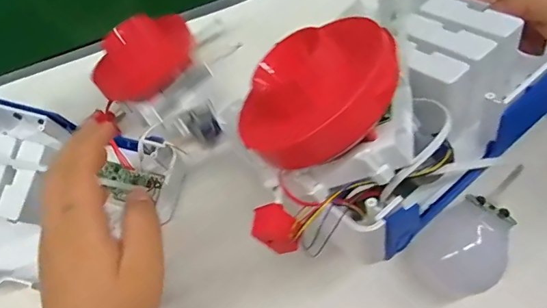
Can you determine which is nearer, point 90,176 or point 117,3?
point 90,176

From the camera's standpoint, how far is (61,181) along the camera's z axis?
0.722ft

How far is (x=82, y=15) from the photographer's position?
3.104 ft

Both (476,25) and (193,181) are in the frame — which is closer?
(476,25)

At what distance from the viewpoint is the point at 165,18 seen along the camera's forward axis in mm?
348

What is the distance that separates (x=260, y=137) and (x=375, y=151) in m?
0.057

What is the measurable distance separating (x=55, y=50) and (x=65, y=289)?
87.7 cm

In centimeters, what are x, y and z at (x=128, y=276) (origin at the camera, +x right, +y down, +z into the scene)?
(-7.6, 6.4, 21.9)

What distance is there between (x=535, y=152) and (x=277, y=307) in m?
0.265

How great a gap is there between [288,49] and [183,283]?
212 millimetres

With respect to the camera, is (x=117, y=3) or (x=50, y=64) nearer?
(x=50, y=64)

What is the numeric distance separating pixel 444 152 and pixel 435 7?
0.105m

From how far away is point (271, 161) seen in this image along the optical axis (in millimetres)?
226

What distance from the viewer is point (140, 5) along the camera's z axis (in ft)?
3.159

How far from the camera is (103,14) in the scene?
0.958m

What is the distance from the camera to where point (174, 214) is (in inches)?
14.04

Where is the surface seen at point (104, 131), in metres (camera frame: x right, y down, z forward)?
(-0.095, -0.012, 0.238)

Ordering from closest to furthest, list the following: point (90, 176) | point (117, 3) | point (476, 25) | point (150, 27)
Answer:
point (90, 176) → point (476, 25) → point (150, 27) → point (117, 3)

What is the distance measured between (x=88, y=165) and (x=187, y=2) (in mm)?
819

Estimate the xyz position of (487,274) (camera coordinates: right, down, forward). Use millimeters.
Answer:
(143, 82, 305)

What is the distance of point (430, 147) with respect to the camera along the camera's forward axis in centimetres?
22.3

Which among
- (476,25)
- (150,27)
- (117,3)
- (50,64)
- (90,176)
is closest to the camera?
(90,176)

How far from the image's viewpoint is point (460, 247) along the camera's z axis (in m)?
0.311
